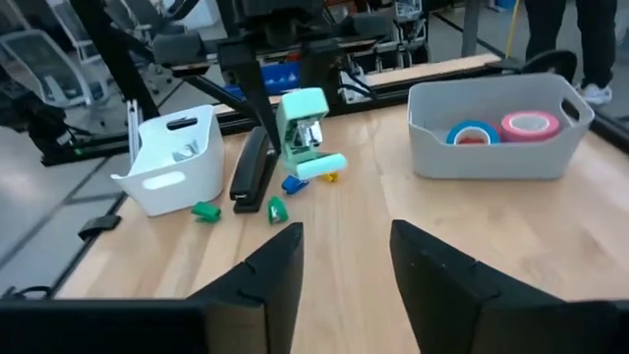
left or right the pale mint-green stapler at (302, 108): left
